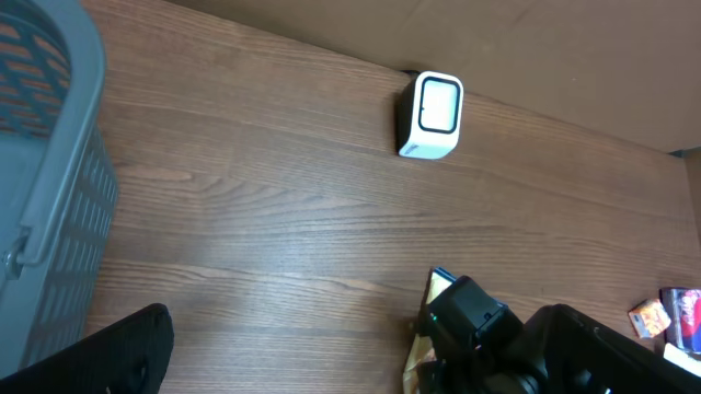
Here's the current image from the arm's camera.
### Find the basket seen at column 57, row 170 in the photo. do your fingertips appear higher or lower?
In the photo, the fingertips appear lower than the basket seen at column 57, row 170.

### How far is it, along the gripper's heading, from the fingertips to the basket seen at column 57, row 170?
Close to 110 millimeters.

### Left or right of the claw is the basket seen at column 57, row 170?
Left, I think.

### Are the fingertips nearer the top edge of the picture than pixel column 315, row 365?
Yes.

